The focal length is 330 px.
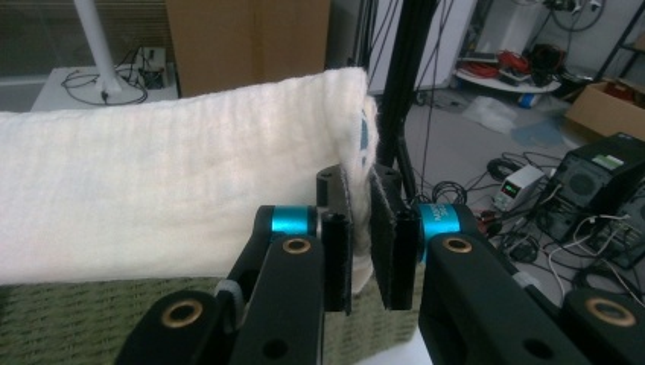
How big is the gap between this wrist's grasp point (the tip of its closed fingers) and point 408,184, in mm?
1283

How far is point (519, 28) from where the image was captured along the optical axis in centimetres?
248.9

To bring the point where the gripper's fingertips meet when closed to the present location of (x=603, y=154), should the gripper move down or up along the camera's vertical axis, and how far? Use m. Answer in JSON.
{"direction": "up", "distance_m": 0.111}

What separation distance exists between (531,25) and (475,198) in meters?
1.828

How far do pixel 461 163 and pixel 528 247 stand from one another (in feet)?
2.090

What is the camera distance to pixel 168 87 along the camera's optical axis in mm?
1836

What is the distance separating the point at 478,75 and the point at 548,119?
57.6cm

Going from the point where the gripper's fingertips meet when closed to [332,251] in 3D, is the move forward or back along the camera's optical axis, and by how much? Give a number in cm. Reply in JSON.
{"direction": "back", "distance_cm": 4.7}

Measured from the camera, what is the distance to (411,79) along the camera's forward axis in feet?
3.952

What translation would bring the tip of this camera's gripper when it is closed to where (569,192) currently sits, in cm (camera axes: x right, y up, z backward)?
(94.8, -3.4, -115.6)

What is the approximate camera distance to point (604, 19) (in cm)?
243.6

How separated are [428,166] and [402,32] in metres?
0.825

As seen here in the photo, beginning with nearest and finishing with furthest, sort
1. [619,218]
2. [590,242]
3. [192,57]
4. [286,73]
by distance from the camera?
[619,218] → [590,242] → [192,57] → [286,73]

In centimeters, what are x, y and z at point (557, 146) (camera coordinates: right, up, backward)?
(146.1, 21.8, -203.6)

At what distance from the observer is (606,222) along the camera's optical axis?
4.156ft

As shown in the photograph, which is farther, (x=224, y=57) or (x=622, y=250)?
(x=224, y=57)

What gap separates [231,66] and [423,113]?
4.177 ft

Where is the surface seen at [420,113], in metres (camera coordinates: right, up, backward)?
(0.662, 0.462, -2.221)

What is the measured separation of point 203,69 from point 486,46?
87.66 inches

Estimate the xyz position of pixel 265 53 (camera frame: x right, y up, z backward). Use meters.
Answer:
(-0.293, 0.664, -1.712)

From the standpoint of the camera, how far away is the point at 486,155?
1882 millimetres

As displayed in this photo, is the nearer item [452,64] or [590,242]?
[590,242]

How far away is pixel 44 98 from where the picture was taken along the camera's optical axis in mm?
1628

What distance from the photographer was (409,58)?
3.775 ft

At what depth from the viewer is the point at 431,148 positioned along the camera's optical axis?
74.98 inches

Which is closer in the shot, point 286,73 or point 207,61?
point 207,61

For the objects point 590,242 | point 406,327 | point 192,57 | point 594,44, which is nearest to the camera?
point 406,327
